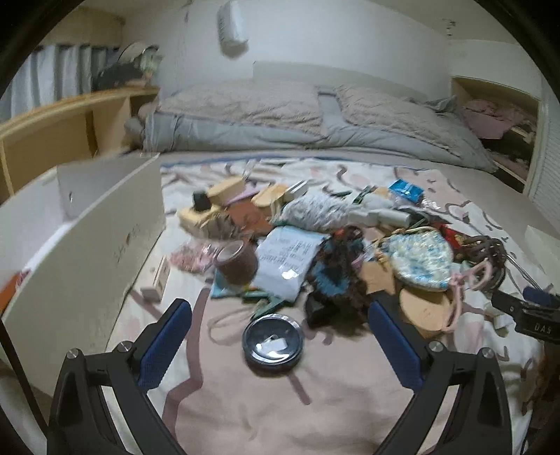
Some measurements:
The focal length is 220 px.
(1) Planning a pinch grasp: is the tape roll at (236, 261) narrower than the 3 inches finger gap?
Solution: yes
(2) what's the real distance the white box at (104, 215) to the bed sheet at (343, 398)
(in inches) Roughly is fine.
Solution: The distance is about 10 inches.
